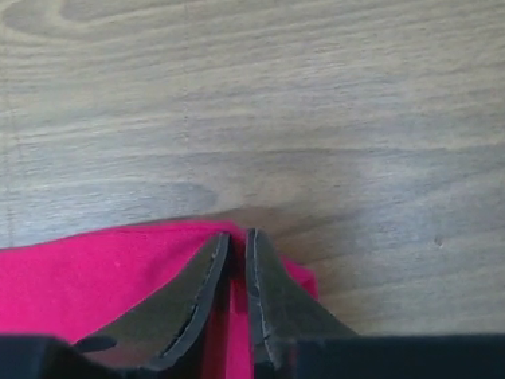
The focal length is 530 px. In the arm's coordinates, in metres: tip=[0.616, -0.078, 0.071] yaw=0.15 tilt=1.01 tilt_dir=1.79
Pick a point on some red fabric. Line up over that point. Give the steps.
Red fabric: pixel (63, 286)
Where the gripper would land: (237, 244)
Gap right in the image ≈ -0.066 m
Gap up in the image ≈ -0.014 m
Image right, in the arm's axes = (cos(yaw), sin(yaw)) = (cos(0.15), sin(0.15)) = (0.989, 0.149)
Image up, in the arm's axes = (-sin(yaw), cos(yaw)) = (-0.149, 0.989)
Move = gap right × image right + gap up × image up = -0.066 × (0.989, 0.149) + (-0.014) × (-0.149, 0.989) = (-0.063, -0.024) m
Target = tip + move = (0.616, -0.078) + (-0.063, -0.024) = (0.553, -0.102) m
Length of the move = √((-0.063)² + (-0.024)²) = 0.067 m
Lined up already (within 0.02 m)? 0.067 ≥ 0.02, so no
